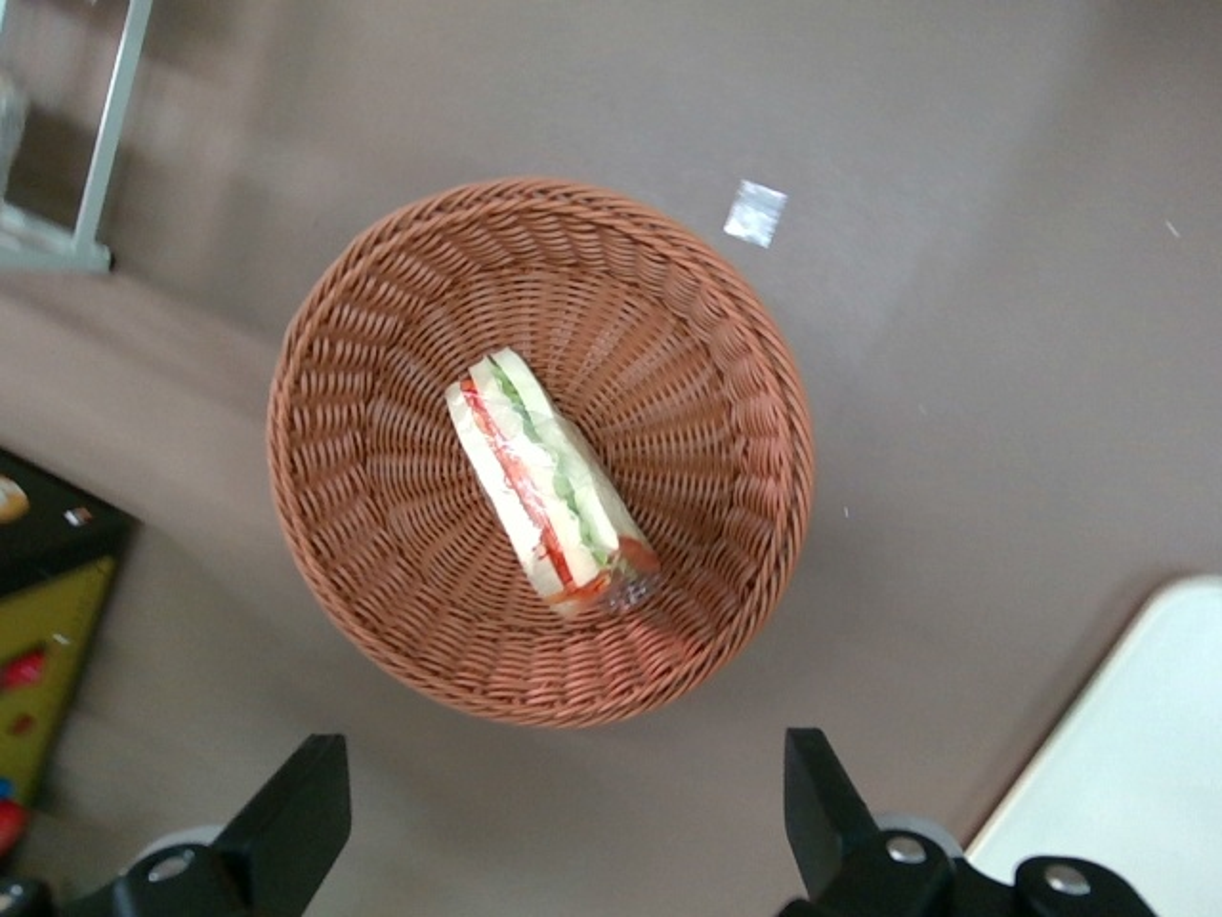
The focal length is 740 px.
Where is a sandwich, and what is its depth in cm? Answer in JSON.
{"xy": [583, 553], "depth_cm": 32.8}
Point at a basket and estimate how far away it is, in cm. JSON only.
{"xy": [655, 348], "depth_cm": 41.2}
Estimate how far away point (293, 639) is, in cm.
48.8
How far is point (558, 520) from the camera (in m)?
0.339
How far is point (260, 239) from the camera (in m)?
0.438
